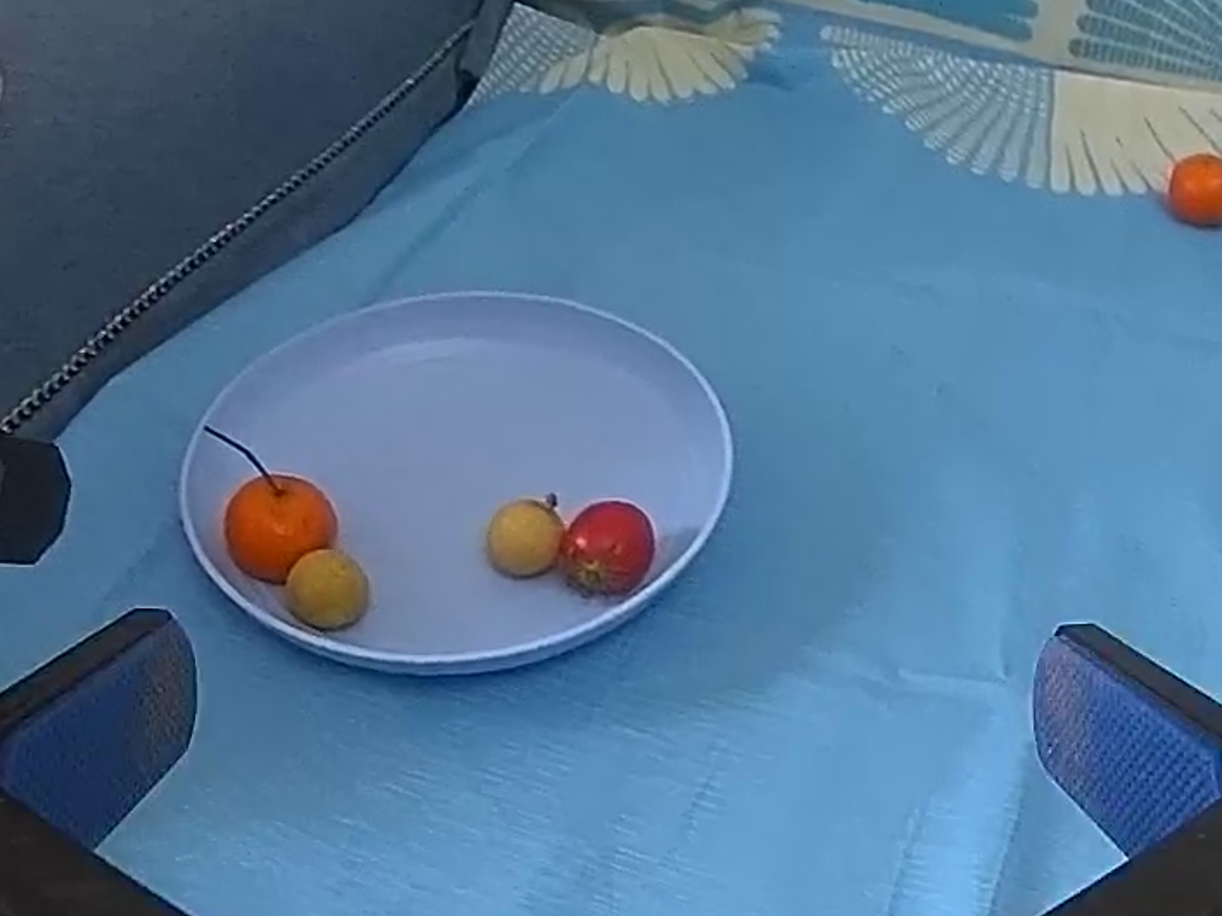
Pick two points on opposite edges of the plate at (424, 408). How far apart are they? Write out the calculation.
Physical span: about 19.7 cm
Edge pixels: (181, 511), (731, 456)
Apparent span = sqrt((731 - 181)^2 + (511 - 456)^2) = 553 px
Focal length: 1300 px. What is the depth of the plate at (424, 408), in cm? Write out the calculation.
Depth = focal length * physical span / apparent span = 1300 * 19.7 / 553 = 46.3 cm
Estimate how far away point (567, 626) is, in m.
0.414
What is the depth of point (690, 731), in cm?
38.9
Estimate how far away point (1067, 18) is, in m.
0.709
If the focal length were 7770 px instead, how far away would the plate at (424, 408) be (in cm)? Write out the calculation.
Depth = focal length * physical span / apparent span = 7770 * 19.7 / 553 = 276.8 cm
